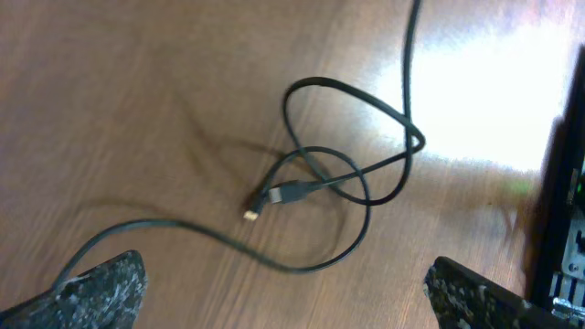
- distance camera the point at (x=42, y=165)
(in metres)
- Somewhere near 0.265 m.
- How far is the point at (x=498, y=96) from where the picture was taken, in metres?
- Approximately 0.352 m.
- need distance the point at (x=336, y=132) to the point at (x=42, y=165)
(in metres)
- They're about 0.279 m apart.
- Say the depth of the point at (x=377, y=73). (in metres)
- Looks like 0.326 m.
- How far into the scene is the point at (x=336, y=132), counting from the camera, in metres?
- About 0.315 m from the camera.
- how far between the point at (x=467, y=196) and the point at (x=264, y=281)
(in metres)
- About 0.246 m.
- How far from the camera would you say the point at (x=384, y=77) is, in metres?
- Around 0.327 m.
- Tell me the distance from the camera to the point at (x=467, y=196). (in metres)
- Looks like 0.338 m.
